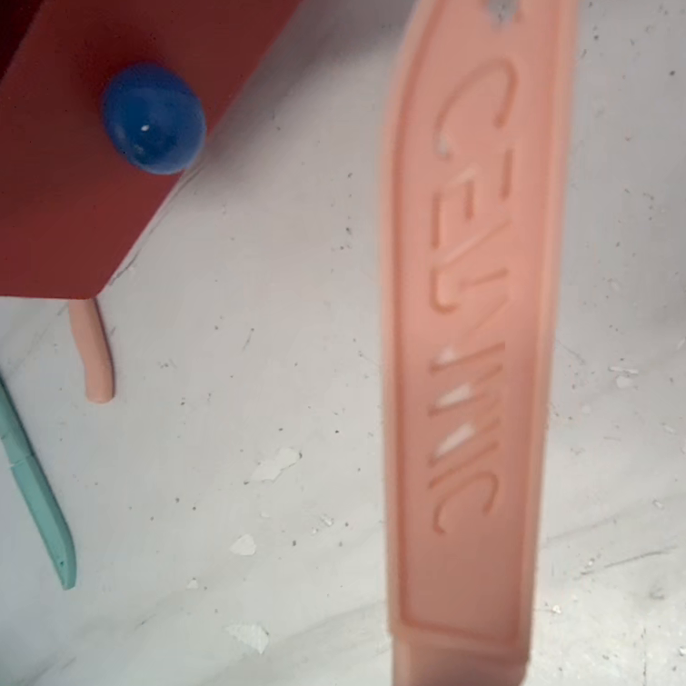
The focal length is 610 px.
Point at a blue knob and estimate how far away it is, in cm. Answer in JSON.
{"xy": [153, 111], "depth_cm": 18.8}
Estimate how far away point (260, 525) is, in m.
0.329
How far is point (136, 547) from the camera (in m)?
0.370
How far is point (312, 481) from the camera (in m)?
0.314
